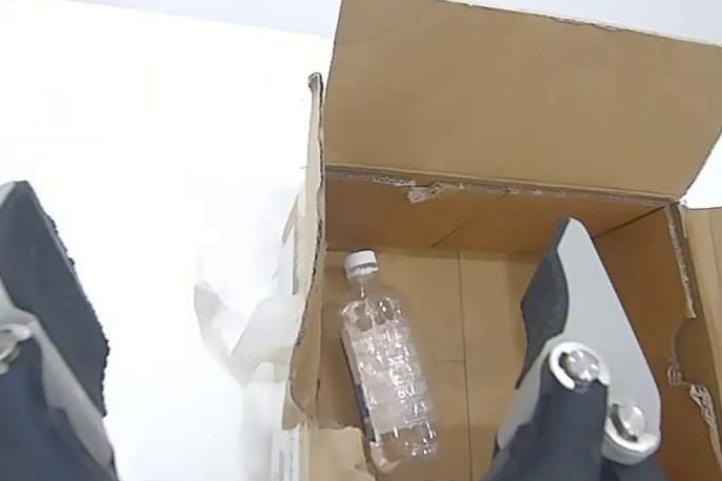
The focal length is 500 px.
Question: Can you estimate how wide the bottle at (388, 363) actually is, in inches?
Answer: 2.5

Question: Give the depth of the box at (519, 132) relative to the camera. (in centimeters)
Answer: 35.3

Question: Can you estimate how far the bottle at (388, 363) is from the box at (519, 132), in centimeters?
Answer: 21.2

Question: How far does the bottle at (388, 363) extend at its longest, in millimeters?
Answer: 175

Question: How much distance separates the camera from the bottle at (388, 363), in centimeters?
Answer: 41.8

